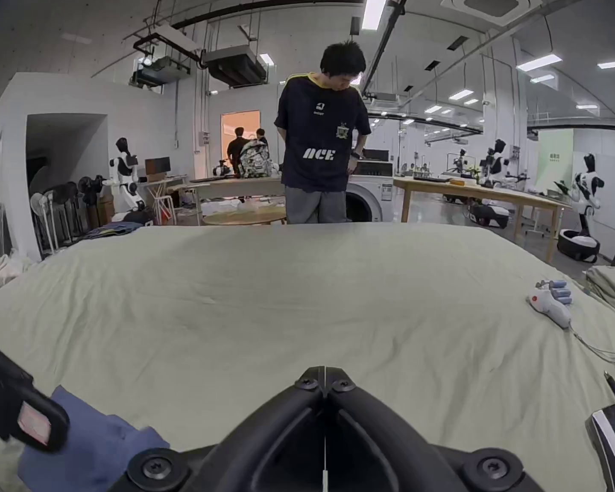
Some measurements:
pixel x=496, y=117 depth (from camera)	4.34 metres
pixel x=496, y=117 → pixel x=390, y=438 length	7.17 metres
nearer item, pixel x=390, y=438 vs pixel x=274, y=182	pixel x=390, y=438
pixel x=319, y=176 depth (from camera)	1.25 metres
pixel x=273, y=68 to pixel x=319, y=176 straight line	6.89 metres
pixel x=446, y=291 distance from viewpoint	0.45 metres
